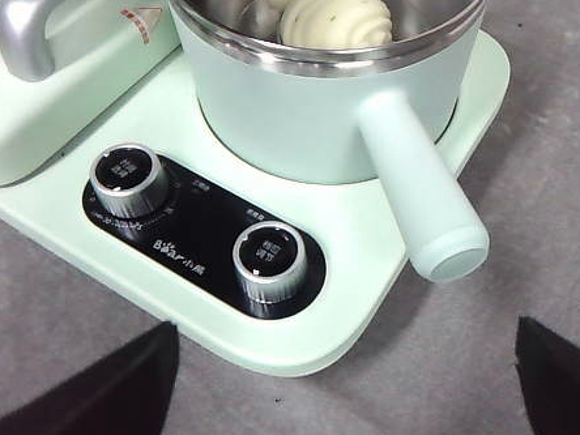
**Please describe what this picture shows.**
The picture shows a countertop cooking appliance with a control panel, holding a long-handled pot that contains a swirled, bun-like item, with gripper fingers visible at the lower edges.

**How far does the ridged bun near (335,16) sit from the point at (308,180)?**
My estimate is 0.084 m.

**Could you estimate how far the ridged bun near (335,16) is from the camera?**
0.286 m or so.

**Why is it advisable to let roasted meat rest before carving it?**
Resting allows the juices to redistribute, so that less liquid is lost when the meat is cut.

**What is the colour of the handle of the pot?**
Pale mint green

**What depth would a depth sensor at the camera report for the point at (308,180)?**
Maybe 0.311 m.

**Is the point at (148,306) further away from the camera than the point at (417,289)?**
Nope.

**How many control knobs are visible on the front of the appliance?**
Two knobs

